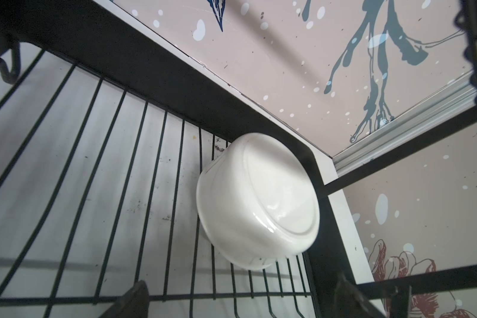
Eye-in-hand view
In this image, should the gripper shift left or right to narrow the gap between itself and the black dish rack located at <73, 29>?
Left
If the gripper heads right from where it is now, is it moving away from the white bowl located at <257, 201>? Yes or no?
No
Suppose the gripper extends 0.03 m forward. Do the fingertips end up short of the point level with the white bowl located at <257, 201>? Yes or no?
Yes
